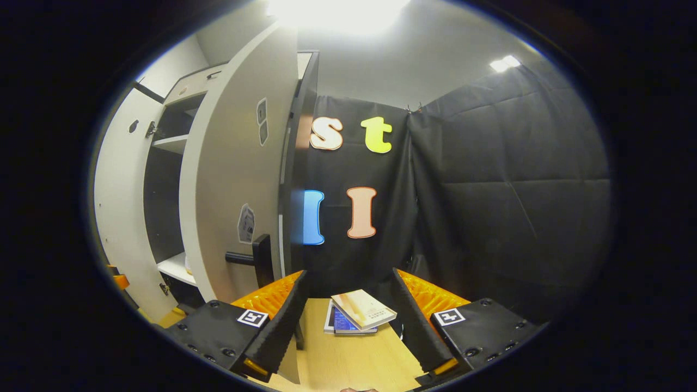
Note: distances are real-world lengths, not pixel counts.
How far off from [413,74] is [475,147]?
879mm

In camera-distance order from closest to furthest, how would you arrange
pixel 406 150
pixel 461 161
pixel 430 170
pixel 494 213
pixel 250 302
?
1. pixel 250 302
2. pixel 494 213
3. pixel 461 161
4. pixel 430 170
5. pixel 406 150

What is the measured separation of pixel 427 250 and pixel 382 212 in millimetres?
353

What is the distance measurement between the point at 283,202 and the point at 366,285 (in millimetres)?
886

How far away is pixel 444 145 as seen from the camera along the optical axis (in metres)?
0.712

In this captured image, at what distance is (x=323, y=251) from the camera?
822 millimetres

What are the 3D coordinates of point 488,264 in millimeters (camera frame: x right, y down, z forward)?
(494, 261, 424)

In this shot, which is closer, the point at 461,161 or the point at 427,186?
the point at 461,161

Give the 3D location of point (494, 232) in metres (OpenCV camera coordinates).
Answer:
(0.496, 0.125, 0.424)

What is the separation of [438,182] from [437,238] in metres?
0.305

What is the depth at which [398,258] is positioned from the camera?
0.929m

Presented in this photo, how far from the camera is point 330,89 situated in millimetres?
940

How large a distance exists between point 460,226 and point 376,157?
624 millimetres

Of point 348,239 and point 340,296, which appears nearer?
point 340,296

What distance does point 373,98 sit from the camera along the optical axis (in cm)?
104.7

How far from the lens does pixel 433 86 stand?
0.874 metres

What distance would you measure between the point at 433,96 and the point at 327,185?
1.022 meters

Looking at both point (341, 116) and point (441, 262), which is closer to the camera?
point (441, 262)

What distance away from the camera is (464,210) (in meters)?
0.576

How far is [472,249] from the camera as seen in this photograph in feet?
1.684

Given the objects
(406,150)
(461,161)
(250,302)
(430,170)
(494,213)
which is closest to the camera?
(250,302)

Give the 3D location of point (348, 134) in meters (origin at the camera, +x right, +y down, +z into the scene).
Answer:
(-0.004, -0.418, 0.919)

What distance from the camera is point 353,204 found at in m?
0.895
